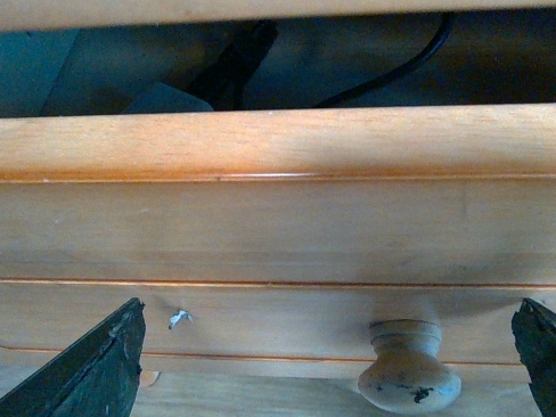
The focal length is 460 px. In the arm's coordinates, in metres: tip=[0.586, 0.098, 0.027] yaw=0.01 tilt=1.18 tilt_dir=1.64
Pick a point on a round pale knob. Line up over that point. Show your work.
Round pale knob: at (410, 369)
Spot straight below the gripper: (319, 308)
Gap right in the picture ≈ 0.019 m
Gap up in the picture ≈ -0.011 m
Picture right, in the arm's axes = (cos(yaw), sin(yaw)) = (cos(0.01), sin(0.01)) = (1.000, 0.010)
Picture up, in the arm's axes = (-sin(yaw), cos(yaw)) = (-0.010, 1.000)
Move = gap right × picture right + gap up × picture up = 0.019 × (1.000, 0.010) + (-0.011) × (-0.010, 1.000) = (0.019, -0.011) m
Target = tip + move = (0.586, 0.098) + (0.019, -0.011) = (0.605, 0.087) m
Distance to move = √(0.019² + (-0.011)²) = 0.022 m
Lined up before the move (within 0.02 m)? 0.022 ≥ 0.02, so no
